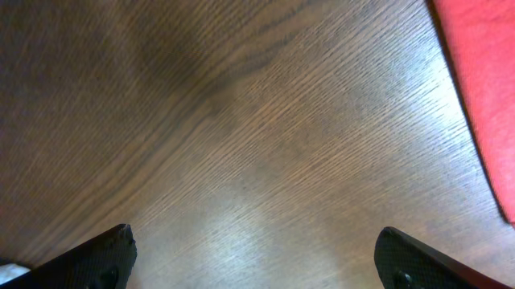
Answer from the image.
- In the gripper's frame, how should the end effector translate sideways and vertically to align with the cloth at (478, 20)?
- Right: 11 cm, then up: 7 cm
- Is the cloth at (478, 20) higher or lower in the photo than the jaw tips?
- Higher
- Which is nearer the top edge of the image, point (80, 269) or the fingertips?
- The fingertips
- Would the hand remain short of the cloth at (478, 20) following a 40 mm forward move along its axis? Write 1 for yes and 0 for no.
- 1
